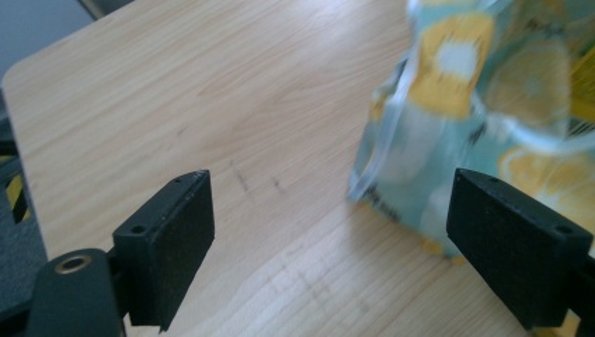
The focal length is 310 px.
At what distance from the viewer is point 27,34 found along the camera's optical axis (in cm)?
100.8

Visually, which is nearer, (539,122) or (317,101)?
(539,122)

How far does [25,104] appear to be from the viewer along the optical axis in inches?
11.90

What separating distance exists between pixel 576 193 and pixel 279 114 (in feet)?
0.670

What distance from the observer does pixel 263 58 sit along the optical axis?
286 millimetres

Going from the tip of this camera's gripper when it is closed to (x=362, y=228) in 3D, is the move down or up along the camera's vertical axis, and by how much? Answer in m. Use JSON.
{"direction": "down", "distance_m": 0.032}

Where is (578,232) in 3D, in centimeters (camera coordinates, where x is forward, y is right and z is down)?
(6.2, 5.7, 1.3)

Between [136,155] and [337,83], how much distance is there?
0.180 meters

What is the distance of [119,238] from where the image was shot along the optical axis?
61 mm

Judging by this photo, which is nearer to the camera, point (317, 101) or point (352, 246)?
point (352, 246)

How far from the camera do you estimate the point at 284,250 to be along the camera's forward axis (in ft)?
0.671

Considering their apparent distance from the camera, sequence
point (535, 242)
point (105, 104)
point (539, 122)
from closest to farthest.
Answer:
point (535, 242) → point (539, 122) → point (105, 104)

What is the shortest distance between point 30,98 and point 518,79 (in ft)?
1.412

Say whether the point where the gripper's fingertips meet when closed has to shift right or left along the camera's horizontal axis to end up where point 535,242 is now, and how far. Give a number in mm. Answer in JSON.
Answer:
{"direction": "right", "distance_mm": 42}

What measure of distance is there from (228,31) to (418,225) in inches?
10.18

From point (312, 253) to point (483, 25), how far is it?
0.527 ft

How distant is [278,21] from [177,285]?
292 mm

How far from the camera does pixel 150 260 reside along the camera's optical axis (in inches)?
2.46

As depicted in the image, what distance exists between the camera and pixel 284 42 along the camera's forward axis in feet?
0.955

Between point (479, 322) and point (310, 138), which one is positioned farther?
point (310, 138)

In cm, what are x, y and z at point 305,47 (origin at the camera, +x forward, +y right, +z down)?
(28.5, 0.7, -11.4)

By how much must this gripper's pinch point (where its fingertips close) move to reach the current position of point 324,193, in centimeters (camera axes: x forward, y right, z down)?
(10.5, 1.0, 1.0)

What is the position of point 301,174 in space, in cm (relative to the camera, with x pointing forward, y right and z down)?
(22.7, 0.2, 0.4)

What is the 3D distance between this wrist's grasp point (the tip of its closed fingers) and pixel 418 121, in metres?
0.068

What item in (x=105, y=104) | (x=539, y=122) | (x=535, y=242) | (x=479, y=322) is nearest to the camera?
(x=535, y=242)

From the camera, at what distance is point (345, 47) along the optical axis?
278mm

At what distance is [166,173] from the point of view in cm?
24.4
